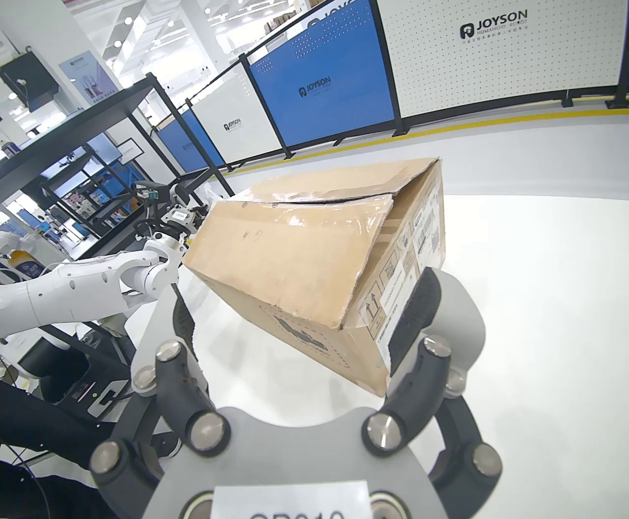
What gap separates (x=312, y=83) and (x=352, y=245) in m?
2.734

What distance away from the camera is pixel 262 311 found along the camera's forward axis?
0.278 m

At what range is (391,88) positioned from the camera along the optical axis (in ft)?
6.445

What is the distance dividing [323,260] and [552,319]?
0.276 meters

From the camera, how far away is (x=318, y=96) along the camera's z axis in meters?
2.345

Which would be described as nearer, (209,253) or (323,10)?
(209,253)

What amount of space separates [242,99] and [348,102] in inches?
53.02

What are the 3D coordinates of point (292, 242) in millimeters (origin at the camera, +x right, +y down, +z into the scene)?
(-13, -21, 249)

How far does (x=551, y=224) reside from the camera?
1.045ft

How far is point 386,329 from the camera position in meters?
0.243

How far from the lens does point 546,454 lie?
187 mm

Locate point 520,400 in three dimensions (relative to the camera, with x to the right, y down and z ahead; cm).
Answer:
(21.5, 13.3, 22.0)

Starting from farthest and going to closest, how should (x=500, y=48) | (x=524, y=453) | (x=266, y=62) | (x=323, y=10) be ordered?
(x=266, y=62) > (x=323, y=10) > (x=500, y=48) > (x=524, y=453)

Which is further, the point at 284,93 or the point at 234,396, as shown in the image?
the point at 284,93

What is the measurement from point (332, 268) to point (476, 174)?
5.355 feet

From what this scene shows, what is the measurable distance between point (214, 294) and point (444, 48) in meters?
2.327

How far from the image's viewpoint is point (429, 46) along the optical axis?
5.301 ft

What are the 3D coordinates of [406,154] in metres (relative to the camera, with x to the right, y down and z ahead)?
(0.823, -0.880, 1.857)

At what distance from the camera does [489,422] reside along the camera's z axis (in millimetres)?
221

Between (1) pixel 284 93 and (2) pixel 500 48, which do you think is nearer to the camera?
(2) pixel 500 48

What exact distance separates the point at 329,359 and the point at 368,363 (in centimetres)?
6.3

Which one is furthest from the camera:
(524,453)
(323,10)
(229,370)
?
(323,10)

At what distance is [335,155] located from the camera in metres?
2.443
